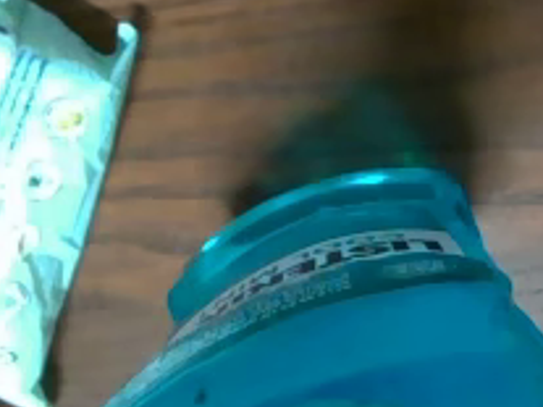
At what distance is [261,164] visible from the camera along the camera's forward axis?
24.5 cm

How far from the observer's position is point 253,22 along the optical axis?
0.789 feet

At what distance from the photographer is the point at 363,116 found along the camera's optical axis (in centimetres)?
23.5

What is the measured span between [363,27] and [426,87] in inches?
0.94

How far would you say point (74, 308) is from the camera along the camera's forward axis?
26.7 centimetres

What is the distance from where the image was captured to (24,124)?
9.22 inches

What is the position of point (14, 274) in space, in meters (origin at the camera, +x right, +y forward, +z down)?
(-0.073, 0.246, 0.020)

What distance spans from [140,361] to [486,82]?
0.132 meters

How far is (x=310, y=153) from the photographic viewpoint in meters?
0.240

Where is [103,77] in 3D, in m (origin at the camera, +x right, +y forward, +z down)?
(-0.045, 0.235, -0.034)

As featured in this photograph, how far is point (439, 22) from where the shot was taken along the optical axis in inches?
8.89

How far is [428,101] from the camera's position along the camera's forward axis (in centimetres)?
22.9

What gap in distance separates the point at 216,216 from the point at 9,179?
5.8 cm

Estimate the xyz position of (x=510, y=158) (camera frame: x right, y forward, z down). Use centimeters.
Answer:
(6.4, 22.4, -1.2)

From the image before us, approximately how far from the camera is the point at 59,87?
0.233 metres

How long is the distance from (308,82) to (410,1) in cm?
3.5

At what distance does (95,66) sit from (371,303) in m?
0.145

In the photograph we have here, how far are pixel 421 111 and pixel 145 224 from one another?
0.088 meters
